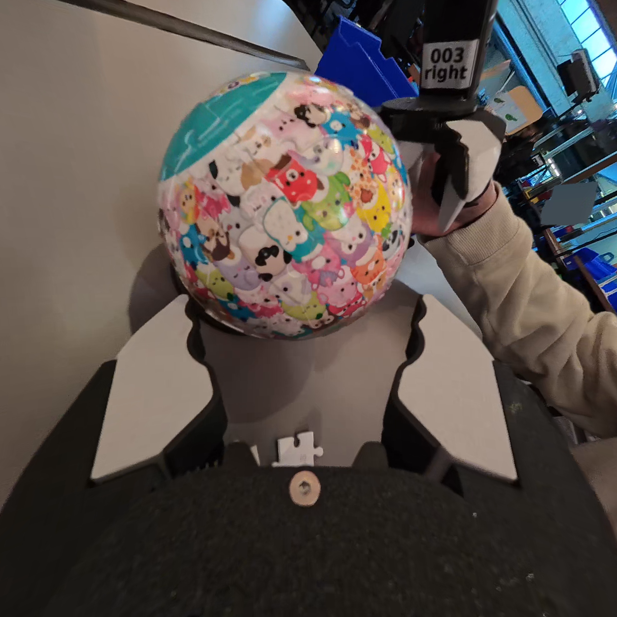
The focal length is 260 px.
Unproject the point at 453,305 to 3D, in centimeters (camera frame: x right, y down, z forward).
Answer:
(25.6, -0.6, 45.7)

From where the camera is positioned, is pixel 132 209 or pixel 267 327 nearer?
pixel 267 327

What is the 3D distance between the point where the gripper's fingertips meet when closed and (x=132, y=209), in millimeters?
125

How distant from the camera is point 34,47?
0.167 meters

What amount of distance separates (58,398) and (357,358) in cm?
20.4

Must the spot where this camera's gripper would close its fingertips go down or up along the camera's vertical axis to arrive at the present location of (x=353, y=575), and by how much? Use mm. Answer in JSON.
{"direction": "down", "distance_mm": 50}

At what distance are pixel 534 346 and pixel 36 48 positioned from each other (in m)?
0.553

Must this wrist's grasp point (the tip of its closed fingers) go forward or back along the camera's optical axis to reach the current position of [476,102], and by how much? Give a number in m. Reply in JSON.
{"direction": "forward", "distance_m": 0.053}

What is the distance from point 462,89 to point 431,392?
0.257 m

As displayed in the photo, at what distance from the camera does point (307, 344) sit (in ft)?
0.697

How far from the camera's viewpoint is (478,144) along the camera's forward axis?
0.145 m

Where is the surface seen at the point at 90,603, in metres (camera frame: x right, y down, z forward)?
(-0.031, 0.042, 0.037)

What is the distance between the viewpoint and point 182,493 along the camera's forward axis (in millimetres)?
48

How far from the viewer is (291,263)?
0.091 meters

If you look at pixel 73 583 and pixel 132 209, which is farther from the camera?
pixel 132 209

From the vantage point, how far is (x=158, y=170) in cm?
18.9

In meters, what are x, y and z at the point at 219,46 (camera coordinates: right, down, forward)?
(-0.106, -0.312, 0.309)

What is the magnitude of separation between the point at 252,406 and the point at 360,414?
0.329 feet

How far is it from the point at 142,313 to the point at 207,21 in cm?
38.9

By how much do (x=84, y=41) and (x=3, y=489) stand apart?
28.7 cm

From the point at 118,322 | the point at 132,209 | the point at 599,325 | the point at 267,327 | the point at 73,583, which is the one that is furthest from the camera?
the point at 599,325

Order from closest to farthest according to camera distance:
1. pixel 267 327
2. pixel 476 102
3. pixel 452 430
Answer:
pixel 452 430
pixel 267 327
pixel 476 102

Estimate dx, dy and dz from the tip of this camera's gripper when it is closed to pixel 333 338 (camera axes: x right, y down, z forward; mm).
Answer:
(24, 37, 91)

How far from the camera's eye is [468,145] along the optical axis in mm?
144

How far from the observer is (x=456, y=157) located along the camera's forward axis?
0.484 feet

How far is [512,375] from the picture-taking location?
7.8 centimetres

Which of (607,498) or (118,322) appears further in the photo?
(607,498)
